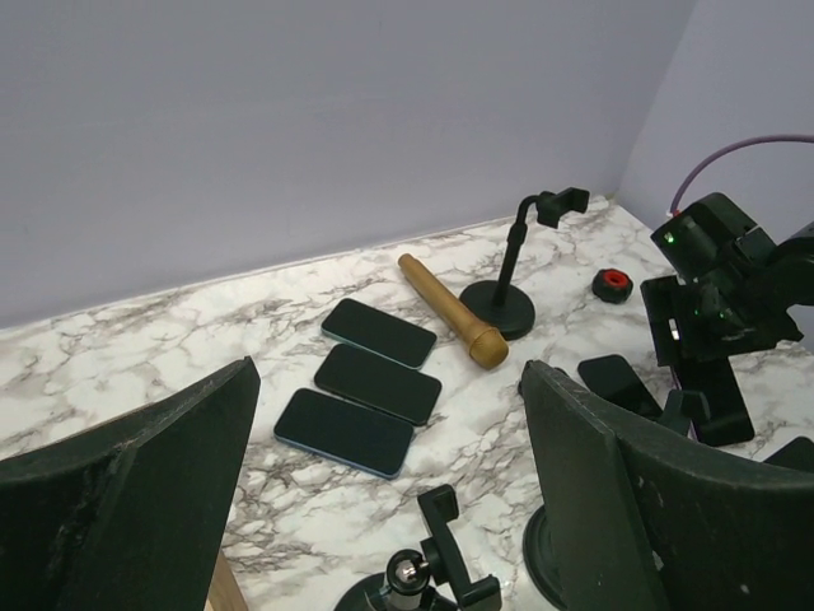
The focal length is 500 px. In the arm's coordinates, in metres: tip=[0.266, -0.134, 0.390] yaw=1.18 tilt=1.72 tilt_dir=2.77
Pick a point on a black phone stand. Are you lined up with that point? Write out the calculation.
Black phone stand: pixel (402, 588)
Where the gripper would land, going straight down: below the image
Offset right in the image: about 0.019 m
Offset up in the image: about 0.010 m
Image right, in the arm's axes = (cos(yaw), sin(yaw)) = (cos(1.18), sin(1.18)) = (0.381, 0.925)
Image up, in the arm's axes = (-sin(yaw), cos(yaw)) = (-0.925, 0.381)
Move = offset right * image right + offset up * image up = 0.019 * (0.381, 0.925) + 0.010 * (-0.925, 0.381) = (-0.002, 0.021) m
New position = tip + move = (0.266, -0.134) + (-0.002, 0.021) = (0.264, -0.113) m
Distance to move = sqrt((-0.002)^2 + 0.021^2) = 0.021 m
Lined up (within 0.02 m)? 0.021 >= 0.02, so no
